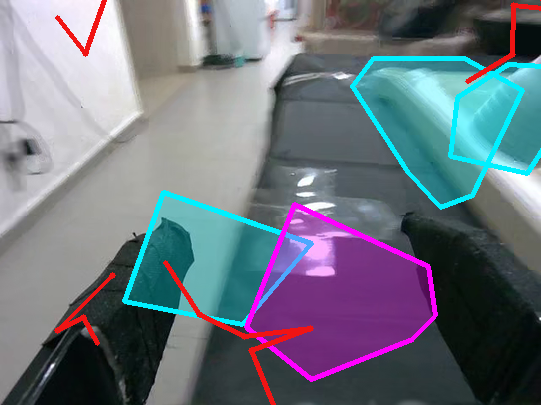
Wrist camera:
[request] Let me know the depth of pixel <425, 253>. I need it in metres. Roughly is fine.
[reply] 0.09
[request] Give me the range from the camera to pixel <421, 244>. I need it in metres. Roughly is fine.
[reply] 0.09
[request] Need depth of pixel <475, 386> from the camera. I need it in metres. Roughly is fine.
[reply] 0.07
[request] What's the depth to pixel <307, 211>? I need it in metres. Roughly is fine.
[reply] 0.29
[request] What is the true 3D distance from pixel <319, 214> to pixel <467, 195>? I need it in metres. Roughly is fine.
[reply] 0.15
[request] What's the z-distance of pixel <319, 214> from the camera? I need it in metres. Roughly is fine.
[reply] 0.29
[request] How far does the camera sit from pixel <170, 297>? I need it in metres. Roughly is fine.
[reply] 0.08
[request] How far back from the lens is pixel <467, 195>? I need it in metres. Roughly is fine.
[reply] 0.32
